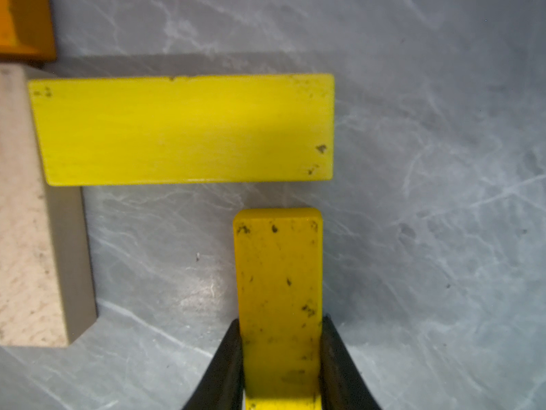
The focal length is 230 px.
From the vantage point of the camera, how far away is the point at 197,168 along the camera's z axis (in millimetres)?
74

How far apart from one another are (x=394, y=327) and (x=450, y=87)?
0.305ft

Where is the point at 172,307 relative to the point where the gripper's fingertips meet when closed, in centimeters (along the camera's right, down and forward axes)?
(-4.8, -0.8, 0.6)

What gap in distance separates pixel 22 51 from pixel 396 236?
0.142 meters

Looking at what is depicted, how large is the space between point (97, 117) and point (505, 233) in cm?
15.5

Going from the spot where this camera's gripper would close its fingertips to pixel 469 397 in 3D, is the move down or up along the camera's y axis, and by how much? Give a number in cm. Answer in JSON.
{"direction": "down", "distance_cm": 3.6}

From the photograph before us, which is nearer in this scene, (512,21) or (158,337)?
(512,21)

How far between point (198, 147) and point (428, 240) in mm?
94

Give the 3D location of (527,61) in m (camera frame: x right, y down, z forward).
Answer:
(0.091, -0.048, 0.077)

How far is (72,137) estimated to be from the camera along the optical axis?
0.076 meters

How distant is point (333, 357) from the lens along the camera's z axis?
72 millimetres

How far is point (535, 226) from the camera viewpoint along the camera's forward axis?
3.47 inches

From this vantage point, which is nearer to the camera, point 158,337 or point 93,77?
point 93,77

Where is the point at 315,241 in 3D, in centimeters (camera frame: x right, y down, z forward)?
(1.5, 1.1, 7.7)

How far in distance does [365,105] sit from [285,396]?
4.10 inches

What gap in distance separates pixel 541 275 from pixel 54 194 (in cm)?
19.2

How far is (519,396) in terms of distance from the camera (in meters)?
0.104

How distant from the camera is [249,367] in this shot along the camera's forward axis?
85 millimetres

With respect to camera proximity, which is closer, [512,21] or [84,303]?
[512,21]

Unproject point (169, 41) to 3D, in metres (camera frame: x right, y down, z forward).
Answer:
(-0.036, -0.053, 0.081)

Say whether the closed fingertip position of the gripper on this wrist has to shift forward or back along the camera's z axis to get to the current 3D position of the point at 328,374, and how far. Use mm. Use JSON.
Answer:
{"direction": "back", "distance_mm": 20}

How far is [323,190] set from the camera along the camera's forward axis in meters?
0.089

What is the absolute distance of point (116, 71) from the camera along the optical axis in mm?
84

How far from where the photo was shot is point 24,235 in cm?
8.3

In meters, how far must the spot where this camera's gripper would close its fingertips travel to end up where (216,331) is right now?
0.031
